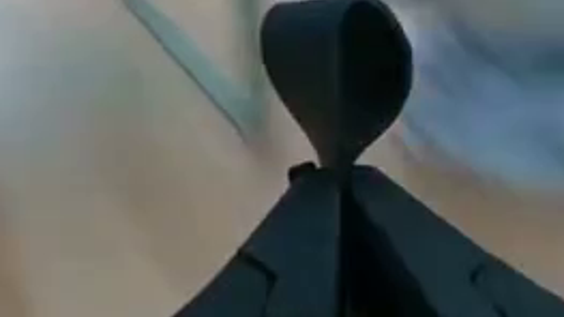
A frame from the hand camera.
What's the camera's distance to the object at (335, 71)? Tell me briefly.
Maybe 109 mm.

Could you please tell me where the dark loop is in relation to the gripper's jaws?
At the tips of the jaws

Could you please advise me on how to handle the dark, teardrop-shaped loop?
Hold it gently but steadily near its narrow end, so that the rounded part isn't crushed.

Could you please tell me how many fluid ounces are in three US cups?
24 US fluid ounces

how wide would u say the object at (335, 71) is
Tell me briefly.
Best guess: 23 mm.

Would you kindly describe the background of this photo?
It is a blurry, mostly tan or beige background, with a pale green strip and a bluish patch.

